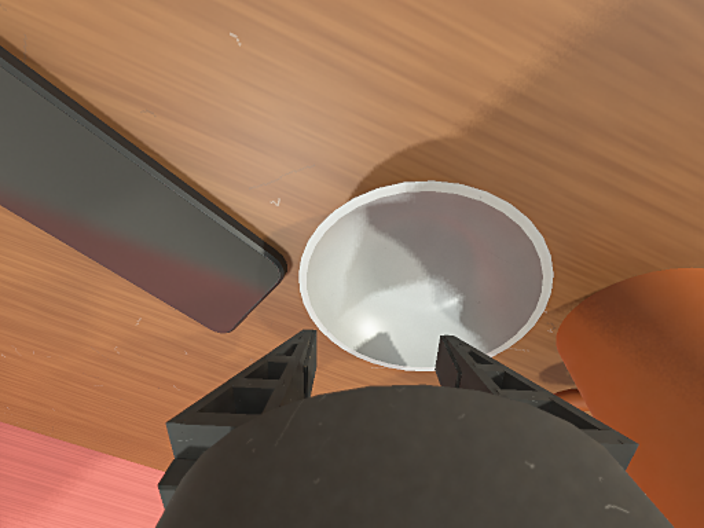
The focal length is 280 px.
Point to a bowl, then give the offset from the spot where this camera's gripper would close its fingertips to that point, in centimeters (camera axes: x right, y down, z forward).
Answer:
(425, 274), offset (2.3, -3.0, 1.4)

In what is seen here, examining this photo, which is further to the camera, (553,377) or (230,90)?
(553,377)

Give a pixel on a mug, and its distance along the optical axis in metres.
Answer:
(646, 380), 0.095 metres

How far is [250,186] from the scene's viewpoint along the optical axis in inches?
4.69

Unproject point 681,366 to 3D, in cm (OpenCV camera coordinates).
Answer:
(10.5, 3.3, 8.9)

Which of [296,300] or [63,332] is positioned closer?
[296,300]

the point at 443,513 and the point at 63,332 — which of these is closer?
the point at 443,513

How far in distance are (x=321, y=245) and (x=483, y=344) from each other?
0.269 feet

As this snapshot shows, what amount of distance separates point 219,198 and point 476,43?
0.110m

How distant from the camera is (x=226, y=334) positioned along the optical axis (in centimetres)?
18.3

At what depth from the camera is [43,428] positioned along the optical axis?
0.357 metres

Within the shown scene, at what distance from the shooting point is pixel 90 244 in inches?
5.58

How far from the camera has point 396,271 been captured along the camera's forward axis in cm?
12.9

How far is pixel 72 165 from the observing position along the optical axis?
11.7 cm

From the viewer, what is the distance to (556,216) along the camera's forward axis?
10.8 cm

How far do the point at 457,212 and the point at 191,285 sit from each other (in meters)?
0.135

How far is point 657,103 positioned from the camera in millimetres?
84

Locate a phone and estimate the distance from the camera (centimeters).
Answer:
(124,205), 12.5 centimeters

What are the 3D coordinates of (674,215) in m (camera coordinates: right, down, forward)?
(0.116, -0.018, 0.101)

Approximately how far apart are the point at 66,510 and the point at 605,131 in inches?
25.00
